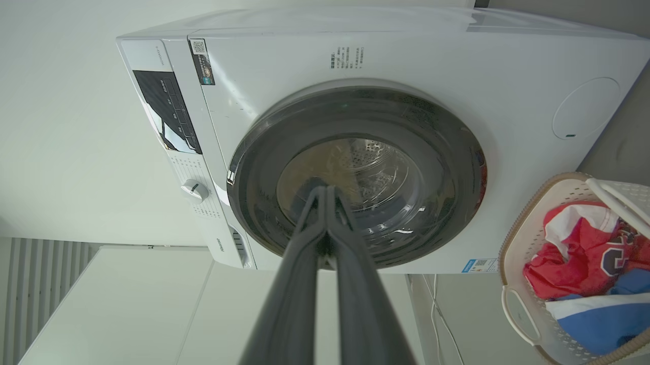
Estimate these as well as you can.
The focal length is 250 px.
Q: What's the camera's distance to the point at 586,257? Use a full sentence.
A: From the viewpoint of this photo, the point at 586,257 is 40.9 centimeters away.
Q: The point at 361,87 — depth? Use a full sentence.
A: The distance between the camera and the point at 361,87 comes out to 33.7 centimeters.
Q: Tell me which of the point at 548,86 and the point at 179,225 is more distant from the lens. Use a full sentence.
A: Looking at the point at 548,86 and the point at 179,225, the one further back is the point at 179,225.
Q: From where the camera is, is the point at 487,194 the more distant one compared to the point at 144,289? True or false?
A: False
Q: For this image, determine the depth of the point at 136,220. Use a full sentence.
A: Relative to the camera, the point at 136,220 sits at a depth of 147.3 centimeters.
